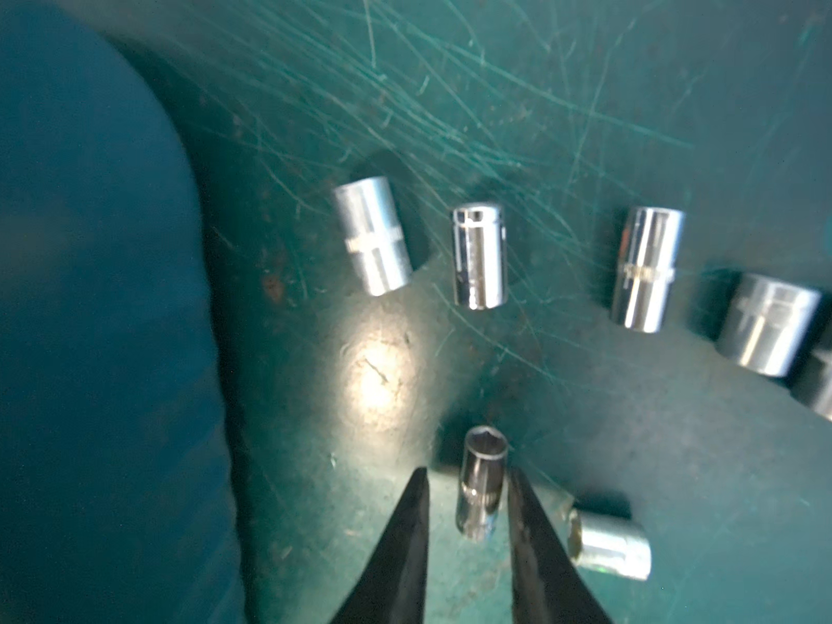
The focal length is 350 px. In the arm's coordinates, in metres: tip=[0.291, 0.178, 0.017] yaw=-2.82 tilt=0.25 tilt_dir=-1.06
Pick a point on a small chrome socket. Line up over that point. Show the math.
Small chrome socket: pixel (482, 482)
Where the gripper would land: (459, 503)
Offset right in the image: about 0.006 m
Offset up in the image: about 0.009 m
Image right, in the arm's axes = (cos(yaw), sin(yaw)) = (cos(-2.82), sin(-2.82)) = (-0.949, -0.316)
Image up, in the arm's axes = (-sin(yaw), cos(yaw)) = (0.316, -0.949)
Move = offset right * image right + offset up * image up = 0.006 * (-0.949, -0.316) + 0.009 * (0.316, -0.949) = (-0.003, -0.010) m
Target = tip + move = (0.291, 0.178) + (-0.003, -0.010) = (0.288, 0.168) m
Length of the move = sqrt((-0.003)^2 + (-0.010)^2) = 0.010 m
Lined up before moving (within 0.02 m)? 0.010 < 0.02, so yes
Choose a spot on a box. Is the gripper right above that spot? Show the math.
Box: pixel (68, 271)
Where the gripper would land: (459, 503)
Offset right in the image: about -0.060 m
Offset up in the image: about 0.062 m
Image right, in the arm's axes = (cos(yaw), sin(yaw)) = (cos(-2.82), sin(-2.82)) = (-0.949, -0.316)
Image up, in the arm's axes = (-sin(yaw), cos(yaw)) = (0.316, -0.949)
Move = offset right * image right + offset up * image up = -0.060 * (-0.949, -0.316) + 0.062 * (0.316, -0.949) = (0.077, -0.040) m
Target = tip + move = (0.291, 0.178) + (0.077, -0.040) = (0.368, 0.138) m
Length of the move = sqrt(0.077^2 + (-0.040)^2) = 0.087 m
Lined up (within 0.02 m)? 0.087 >= 0.02, so no
